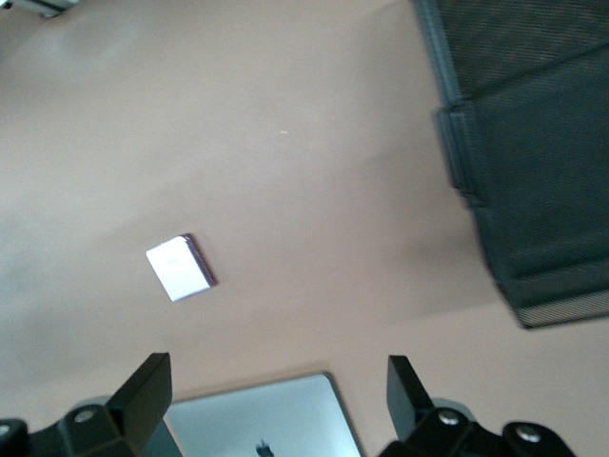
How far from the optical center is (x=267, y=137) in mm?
471

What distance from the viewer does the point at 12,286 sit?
25.29 inches

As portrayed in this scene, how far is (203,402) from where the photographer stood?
0.591m

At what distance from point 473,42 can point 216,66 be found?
0.989 feet

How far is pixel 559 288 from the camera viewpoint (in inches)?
12.97

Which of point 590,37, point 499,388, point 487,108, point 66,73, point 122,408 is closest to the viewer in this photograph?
point 122,408

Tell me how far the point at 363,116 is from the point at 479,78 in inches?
5.10

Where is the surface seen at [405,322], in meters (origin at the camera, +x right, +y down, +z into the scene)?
(0.131, 0.123, 0.489)

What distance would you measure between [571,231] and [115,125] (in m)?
0.598

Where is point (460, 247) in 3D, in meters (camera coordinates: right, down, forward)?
(0.187, 0.021, 0.449)

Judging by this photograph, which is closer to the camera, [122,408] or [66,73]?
[122,408]

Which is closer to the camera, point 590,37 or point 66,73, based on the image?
point 590,37

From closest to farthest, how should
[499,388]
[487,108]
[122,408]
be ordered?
[122,408], [487,108], [499,388]

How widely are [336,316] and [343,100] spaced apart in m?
0.284

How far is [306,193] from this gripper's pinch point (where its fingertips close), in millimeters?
332

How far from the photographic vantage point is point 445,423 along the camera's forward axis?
10.2 cm

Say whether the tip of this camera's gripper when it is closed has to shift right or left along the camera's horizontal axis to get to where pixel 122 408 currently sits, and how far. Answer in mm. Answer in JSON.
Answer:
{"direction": "left", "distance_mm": 46}

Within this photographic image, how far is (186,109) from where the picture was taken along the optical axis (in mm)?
487

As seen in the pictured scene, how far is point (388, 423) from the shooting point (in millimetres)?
532

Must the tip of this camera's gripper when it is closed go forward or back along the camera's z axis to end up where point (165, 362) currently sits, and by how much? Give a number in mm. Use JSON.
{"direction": "back", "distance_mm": 19}

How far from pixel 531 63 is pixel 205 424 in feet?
2.214

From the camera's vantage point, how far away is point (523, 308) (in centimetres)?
32.1

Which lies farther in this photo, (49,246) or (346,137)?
(49,246)

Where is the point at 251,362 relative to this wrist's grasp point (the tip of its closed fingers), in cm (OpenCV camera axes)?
(-7.4, 14.3, 39.9)

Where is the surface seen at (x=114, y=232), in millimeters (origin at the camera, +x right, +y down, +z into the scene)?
(-296, 4, 564)

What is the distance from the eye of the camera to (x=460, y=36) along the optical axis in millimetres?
392

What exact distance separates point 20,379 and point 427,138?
2.746 ft
